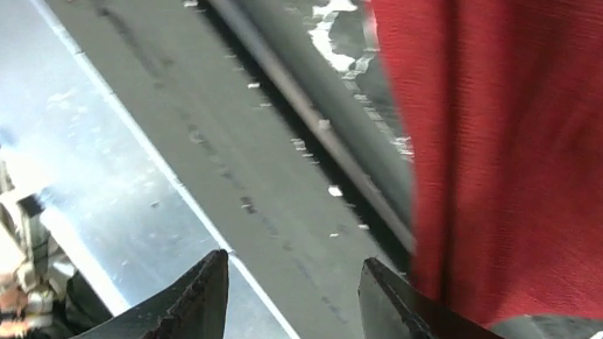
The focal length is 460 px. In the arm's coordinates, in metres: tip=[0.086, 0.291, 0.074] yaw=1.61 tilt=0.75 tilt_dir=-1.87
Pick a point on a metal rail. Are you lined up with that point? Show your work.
Metal rail: at (150, 189)
Where the gripper would land if lowered straight down: (395, 178)
Error right in the image ≈ -0.198 m
Error up in the image ≈ -0.091 m
Image right, in the arm's axes = (cos(yaw), sin(yaw)) = (cos(1.61), sin(1.61)) = (-0.039, 0.999)
Image up, in the arm's axes = (-sin(yaw), cos(yaw)) = (-0.999, -0.039)
Move = error right * image right + error up * image up = -0.198 * (-0.039, 0.999) + (-0.091) * (-0.999, -0.039) = (0.099, -0.194) m
Target = tip + move = (0.086, 0.291) + (0.099, -0.194) = (0.185, 0.097) m
Length of the move = sqrt(0.099^2 + (-0.194)^2) = 0.218 m
Lined up (within 0.02 m)? 0.218 >= 0.02, so no
